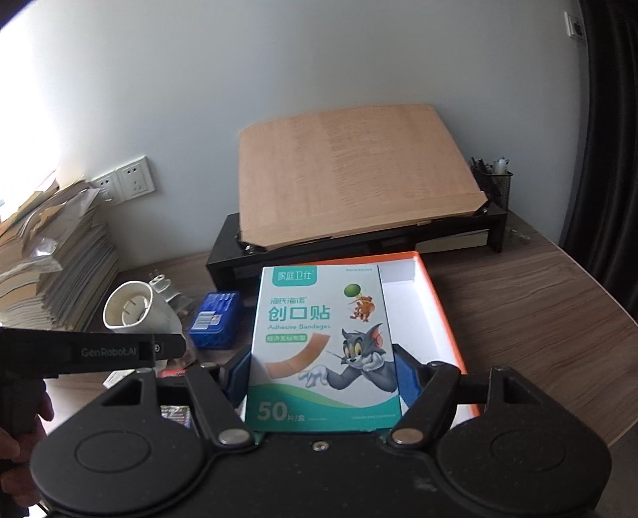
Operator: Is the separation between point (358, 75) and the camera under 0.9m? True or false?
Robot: True
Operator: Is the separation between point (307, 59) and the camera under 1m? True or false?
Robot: True
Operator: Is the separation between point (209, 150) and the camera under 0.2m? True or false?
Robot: False
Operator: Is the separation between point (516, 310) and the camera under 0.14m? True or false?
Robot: False
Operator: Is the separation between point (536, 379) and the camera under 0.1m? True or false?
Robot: False
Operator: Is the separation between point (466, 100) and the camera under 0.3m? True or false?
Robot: False
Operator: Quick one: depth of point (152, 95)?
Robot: About 0.453m
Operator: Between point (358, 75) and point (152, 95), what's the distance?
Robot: About 0.421m
